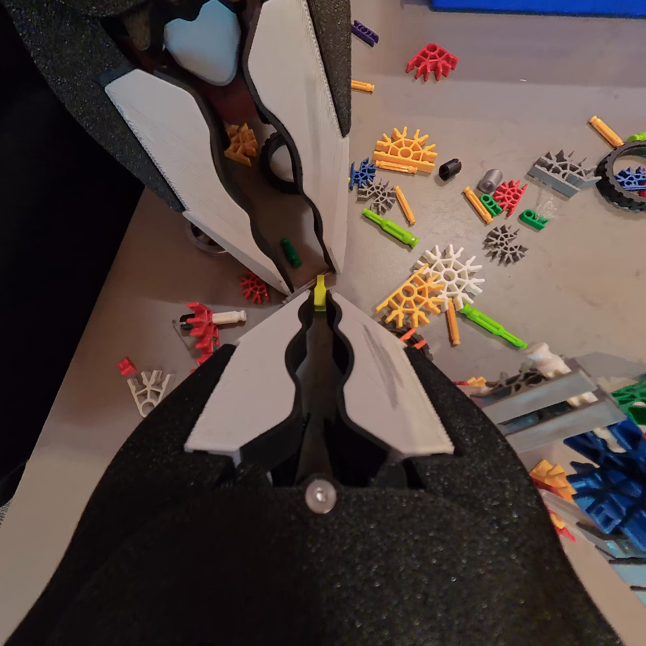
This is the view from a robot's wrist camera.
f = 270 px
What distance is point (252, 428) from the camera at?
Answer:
6.8 cm, roughly.
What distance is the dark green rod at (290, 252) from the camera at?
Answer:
15.6 cm, roughly.
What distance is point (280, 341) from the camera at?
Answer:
9.8 cm, roughly.
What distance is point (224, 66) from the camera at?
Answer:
10.5 cm, roughly.
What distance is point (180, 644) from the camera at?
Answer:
3.6 cm, roughly.
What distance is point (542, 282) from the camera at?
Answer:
15.3 cm, roughly.
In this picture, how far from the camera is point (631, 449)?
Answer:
6.8 cm or so.
